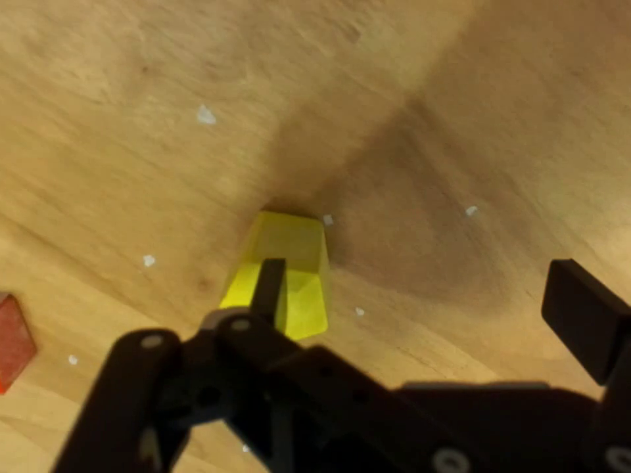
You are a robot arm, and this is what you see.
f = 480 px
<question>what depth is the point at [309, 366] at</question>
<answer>91 millimetres</answer>
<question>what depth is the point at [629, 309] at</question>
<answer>124 millimetres</answer>
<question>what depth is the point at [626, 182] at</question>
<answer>190 millimetres</answer>
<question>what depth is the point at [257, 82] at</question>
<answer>176 millimetres</answer>
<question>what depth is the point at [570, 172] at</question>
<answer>189 millimetres</answer>
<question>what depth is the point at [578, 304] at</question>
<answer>137 millimetres</answer>
